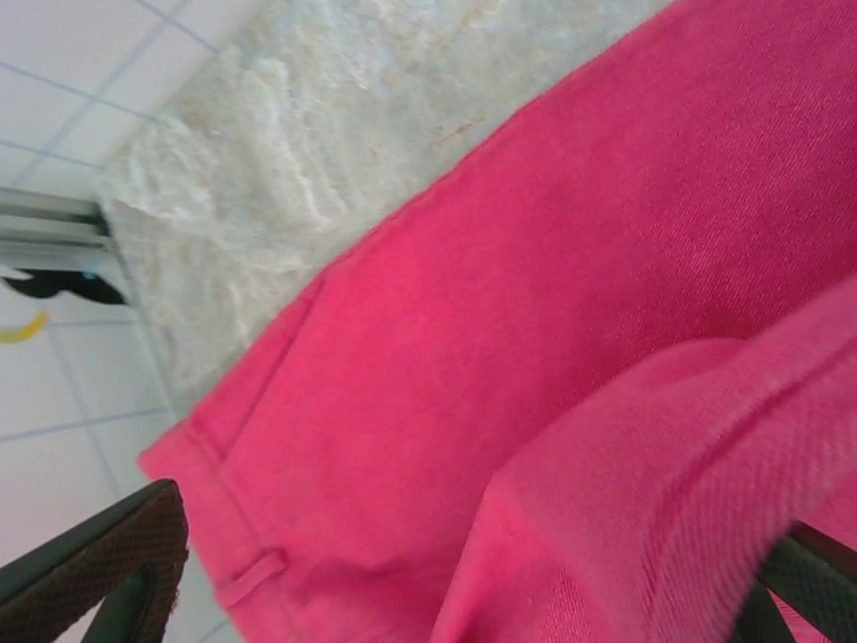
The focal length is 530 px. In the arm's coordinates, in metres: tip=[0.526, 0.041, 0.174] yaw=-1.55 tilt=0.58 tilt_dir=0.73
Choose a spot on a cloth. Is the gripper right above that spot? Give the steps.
Cloth: pixel (426, 436)
Spot straight below the gripper: (573, 384)
Gap right in the image: about -0.077 m
Gap up in the image: about -0.032 m
Image right, in the arm's axes = (cos(yaw), sin(yaw)) = (cos(-1.55), sin(-1.55)) = (0.021, -1.000)
Image up, in the arm's axes = (-sin(yaw), cos(yaw)) = (1.000, 0.021)
Move = gap right * image right + gap up * image up = -0.077 * (0.021, -1.000) + (-0.032) * (1.000, 0.021) = (-0.034, 0.076) m
New position = tip + move = (0.526, 0.041) + (-0.034, 0.076) = (0.492, 0.117) m
Length of the move = sqrt((-0.034)^2 + 0.076^2) = 0.083 m
Lined up (within 0.02 m)? 0.083 >= 0.02, so no
